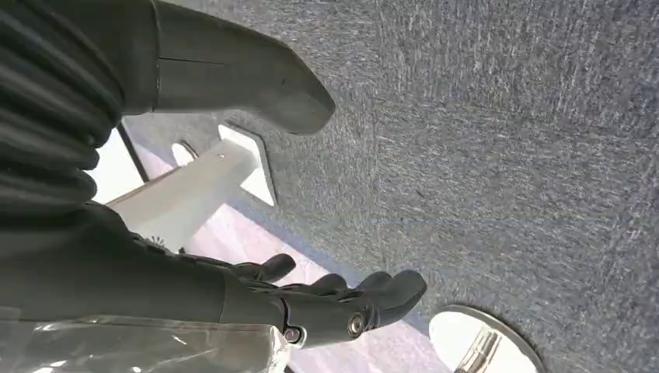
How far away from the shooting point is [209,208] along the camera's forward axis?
3.996 ft

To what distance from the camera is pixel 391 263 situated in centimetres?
106.6

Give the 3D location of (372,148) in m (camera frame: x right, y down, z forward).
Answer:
(0.109, -0.105, 0.863)

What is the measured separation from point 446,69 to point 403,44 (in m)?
0.10

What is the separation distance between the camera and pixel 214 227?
2.15 meters

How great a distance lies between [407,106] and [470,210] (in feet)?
0.90

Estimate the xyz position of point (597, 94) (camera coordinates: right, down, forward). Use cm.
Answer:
(39.7, -14.0, 49.3)

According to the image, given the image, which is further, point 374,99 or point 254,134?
point 254,134

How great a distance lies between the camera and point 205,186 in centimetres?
118.7

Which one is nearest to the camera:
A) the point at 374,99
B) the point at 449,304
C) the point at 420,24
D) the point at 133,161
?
the point at 420,24

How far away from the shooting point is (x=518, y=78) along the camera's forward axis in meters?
0.55

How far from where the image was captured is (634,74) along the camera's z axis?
0.46 m

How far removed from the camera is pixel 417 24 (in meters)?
0.62

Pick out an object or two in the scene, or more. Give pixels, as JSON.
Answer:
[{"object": "ribbed grey cover", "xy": [47, 116]}]

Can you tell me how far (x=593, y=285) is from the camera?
0.65 m

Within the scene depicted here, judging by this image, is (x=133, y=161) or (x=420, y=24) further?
(x=133, y=161)

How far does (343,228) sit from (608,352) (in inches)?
28.77

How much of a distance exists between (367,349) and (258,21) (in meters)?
1.39
